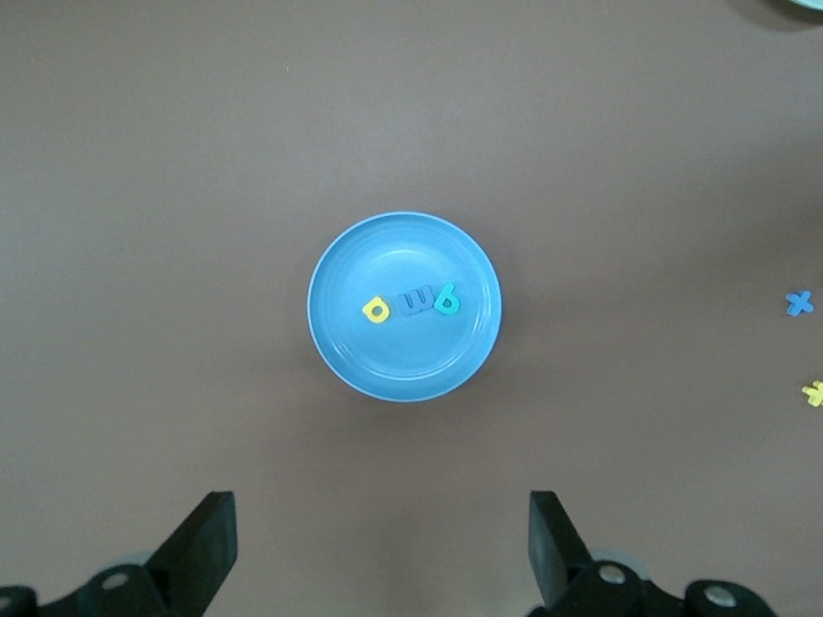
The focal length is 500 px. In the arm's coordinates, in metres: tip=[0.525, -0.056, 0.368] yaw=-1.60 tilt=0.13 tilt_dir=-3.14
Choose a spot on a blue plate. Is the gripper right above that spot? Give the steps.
Blue plate: at (404, 289)
Going straight down, the gripper lands at: (403, 297)
Offset right in the image ~ 0.001 m
Offset up in the image ~ 0.009 m
Image right, in the arm's axes = (cos(yaw), sin(yaw)) = (cos(-1.60), sin(-1.60)) = (-0.029, -1.000)
Image up, in the arm's axes = (-sin(yaw), cos(yaw)) = (1.000, -0.029)
Move = offset right * image right + offset up * image up = 0.001 * (-0.029, -1.000) + 0.009 * (1.000, -0.029) = (0.009, -0.001) m
New position = tip + move = (0.525, -0.056) + (0.009, -0.001) = (0.534, -0.057) m
Distance to move = sqrt(0.009**2 + (-0.001)**2) = 0.009 m
Lined up (within 0.02 m)? 0.009 < 0.02, so yes
